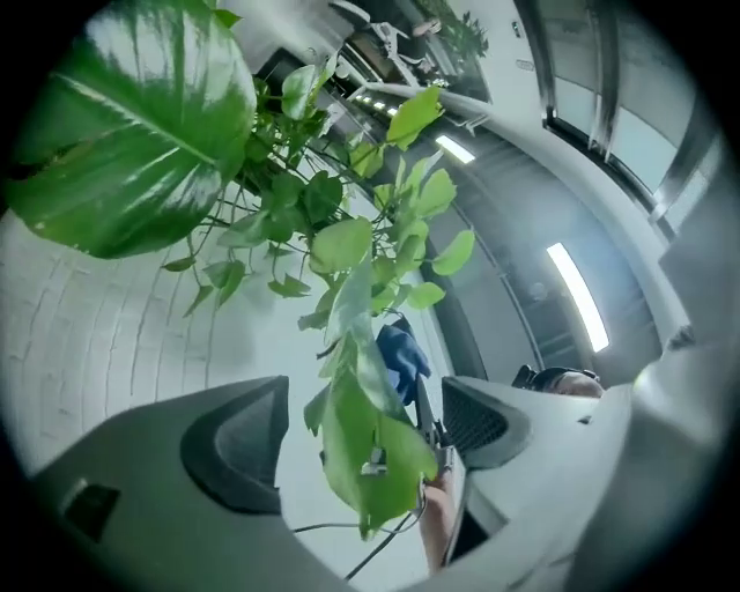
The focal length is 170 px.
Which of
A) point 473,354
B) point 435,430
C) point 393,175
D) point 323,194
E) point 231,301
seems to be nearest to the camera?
point 435,430

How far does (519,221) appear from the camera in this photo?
6.425 feet

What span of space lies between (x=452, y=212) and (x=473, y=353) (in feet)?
6.668

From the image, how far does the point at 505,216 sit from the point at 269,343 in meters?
3.158

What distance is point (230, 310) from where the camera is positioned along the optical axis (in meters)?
0.466

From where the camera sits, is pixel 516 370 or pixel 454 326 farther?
pixel 454 326

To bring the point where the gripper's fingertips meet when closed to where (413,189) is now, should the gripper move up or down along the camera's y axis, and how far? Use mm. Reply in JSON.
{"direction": "up", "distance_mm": 330}

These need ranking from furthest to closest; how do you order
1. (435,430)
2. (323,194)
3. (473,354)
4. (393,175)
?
(393,175) → (473,354) → (323,194) → (435,430)

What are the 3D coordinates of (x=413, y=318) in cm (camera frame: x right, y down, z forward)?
(42.8, 23.5, 164.7)

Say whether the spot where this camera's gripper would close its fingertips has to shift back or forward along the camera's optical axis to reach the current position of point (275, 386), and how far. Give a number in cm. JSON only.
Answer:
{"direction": "back", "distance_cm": 4.4}

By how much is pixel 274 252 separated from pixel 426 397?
1.397 feet

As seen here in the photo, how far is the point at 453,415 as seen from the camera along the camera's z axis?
6.8 centimetres

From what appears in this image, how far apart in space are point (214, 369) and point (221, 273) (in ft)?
1.002

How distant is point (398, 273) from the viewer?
40.1 centimetres

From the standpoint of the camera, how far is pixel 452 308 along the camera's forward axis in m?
2.229

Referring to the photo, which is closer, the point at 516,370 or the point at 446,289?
the point at 516,370

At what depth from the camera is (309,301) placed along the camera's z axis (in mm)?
741

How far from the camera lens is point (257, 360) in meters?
0.469

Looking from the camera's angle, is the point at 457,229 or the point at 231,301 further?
the point at 457,229

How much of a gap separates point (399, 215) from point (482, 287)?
1939 millimetres

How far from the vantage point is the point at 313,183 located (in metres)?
0.306

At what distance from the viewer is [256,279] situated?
57.9cm

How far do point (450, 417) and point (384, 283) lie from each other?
0.348 metres

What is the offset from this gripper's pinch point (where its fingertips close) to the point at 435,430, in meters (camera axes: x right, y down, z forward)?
(0.095, 0.158, 0.110)

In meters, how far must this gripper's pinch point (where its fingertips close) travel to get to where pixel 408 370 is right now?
0.169

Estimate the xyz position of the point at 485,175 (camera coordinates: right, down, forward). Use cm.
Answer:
(207.2, -213.8, 241.4)

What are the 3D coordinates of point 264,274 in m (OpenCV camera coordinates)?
(-0.408, -0.077, 0.615)
